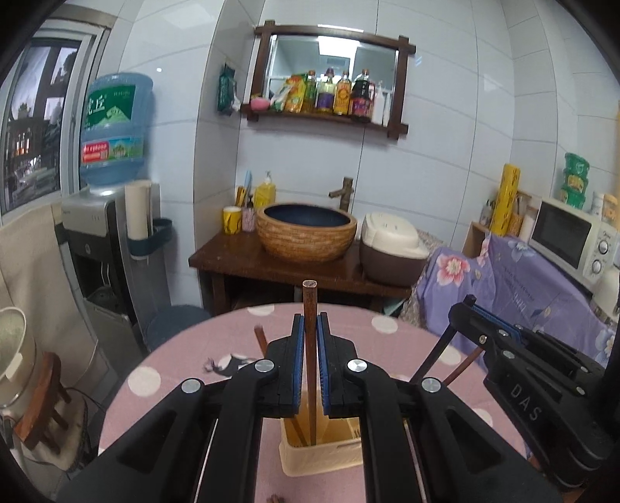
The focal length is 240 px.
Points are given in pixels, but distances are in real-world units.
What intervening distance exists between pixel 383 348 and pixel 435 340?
0.526ft

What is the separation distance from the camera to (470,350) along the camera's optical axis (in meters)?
0.684

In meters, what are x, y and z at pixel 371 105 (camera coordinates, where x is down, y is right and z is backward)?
(-0.659, 0.258, -0.839)

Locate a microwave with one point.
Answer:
(574,236)

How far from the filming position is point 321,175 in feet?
3.559

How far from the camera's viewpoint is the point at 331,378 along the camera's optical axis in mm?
77

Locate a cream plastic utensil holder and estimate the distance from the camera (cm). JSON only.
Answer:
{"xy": [317, 456], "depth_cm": 18.5}

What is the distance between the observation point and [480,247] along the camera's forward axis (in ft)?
3.373

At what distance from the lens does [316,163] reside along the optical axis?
41.81 inches

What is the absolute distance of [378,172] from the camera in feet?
3.472

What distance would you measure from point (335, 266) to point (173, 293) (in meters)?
0.721

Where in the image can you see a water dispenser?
(104,232)

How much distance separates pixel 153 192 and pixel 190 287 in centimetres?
42.4

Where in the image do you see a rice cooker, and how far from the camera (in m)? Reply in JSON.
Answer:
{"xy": [391, 247], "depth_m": 0.689}

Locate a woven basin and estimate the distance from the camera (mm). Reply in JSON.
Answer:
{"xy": [306, 232], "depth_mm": 748}

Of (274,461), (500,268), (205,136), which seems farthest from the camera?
(500,268)

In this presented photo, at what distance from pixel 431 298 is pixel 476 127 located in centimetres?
97.2

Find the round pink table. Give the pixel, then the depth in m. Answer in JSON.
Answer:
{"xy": [387, 325], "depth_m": 0.579}

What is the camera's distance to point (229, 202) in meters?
1.093

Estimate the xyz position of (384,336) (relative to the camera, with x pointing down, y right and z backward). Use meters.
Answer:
(0.187, 0.180, -0.537)

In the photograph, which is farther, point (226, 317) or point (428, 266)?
point (428, 266)

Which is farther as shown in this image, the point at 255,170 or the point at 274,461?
the point at 255,170

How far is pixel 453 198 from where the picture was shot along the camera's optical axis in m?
1.072
